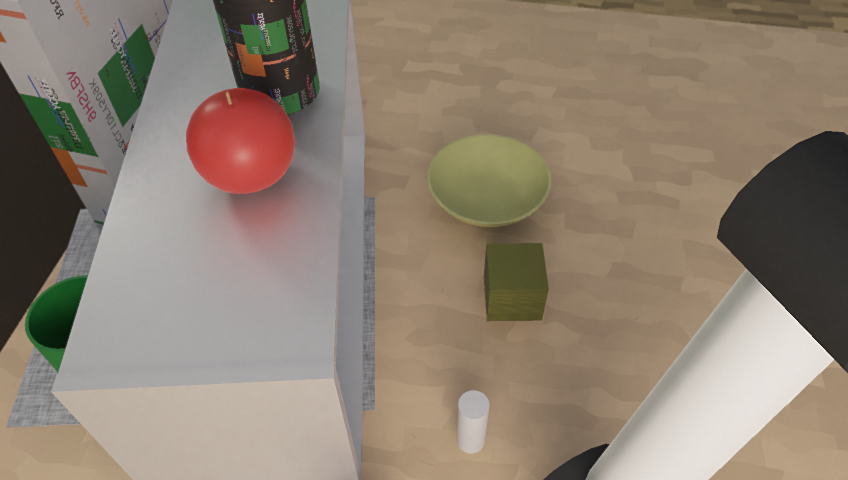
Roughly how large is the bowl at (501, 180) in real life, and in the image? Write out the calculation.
True size: about 14.0 cm
Endpoints: (428, 180), (550, 180)
Apparent size = 550 - 428 = 122 px
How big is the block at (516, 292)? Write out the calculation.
True size: about 7.9 cm
Endpoints: (516, 243), (516, 320)
Apparent size = 320 - 243 = 77 px
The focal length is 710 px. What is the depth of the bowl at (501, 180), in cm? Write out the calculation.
Distance = focal length * true size / apparent size = 710 * 14.0 / 122 = 81.5 cm
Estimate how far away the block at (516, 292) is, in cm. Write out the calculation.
Distance = focal length * true size / apparent size = 710 * 7.9 / 77 = 72.8 cm
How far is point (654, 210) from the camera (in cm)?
82.7
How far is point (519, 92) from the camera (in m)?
0.962
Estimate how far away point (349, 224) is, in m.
0.806
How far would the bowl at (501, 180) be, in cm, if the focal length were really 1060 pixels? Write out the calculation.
Distance = focal length * true size / apparent size = 1060 * 14.0 / 122 = 121.6 cm
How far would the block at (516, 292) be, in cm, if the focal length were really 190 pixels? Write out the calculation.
Distance = focal length * true size / apparent size = 190 * 7.9 / 77 = 19.5 cm
